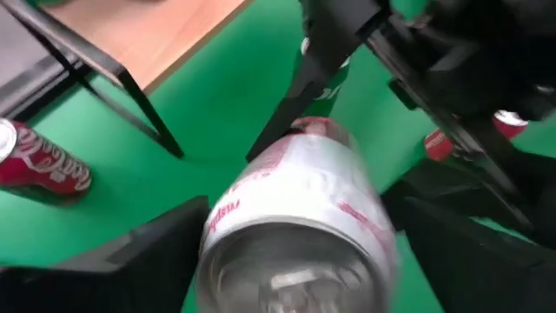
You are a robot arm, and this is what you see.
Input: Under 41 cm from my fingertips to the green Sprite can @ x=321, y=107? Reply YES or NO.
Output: YES
